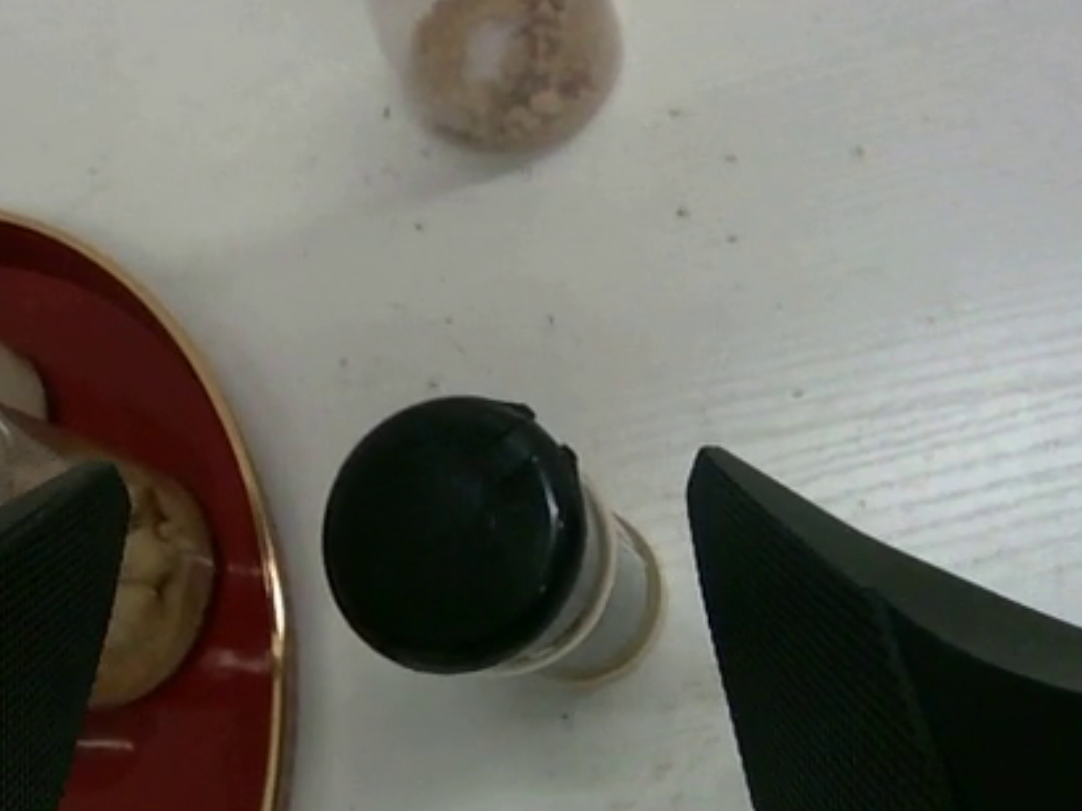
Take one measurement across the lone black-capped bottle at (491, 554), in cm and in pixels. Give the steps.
True span ≈ 3.9 cm
Opposite edges: (487, 674), (498, 401)
Apparent span = sqrt((498 - 487)^2 + (674 - 401)^2) = 273 px
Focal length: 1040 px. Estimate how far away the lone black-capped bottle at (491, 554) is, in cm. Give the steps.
Depth = focal length * true span / apparent span = 1040 * 3.9 / 273 = 14.9 cm
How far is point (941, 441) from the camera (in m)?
0.231
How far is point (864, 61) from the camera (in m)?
0.266
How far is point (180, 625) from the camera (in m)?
0.256
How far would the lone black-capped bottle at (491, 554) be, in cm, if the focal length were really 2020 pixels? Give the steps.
Depth = focal length * true span / apparent span = 2020 * 3.9 / 273 = 28.9 cm
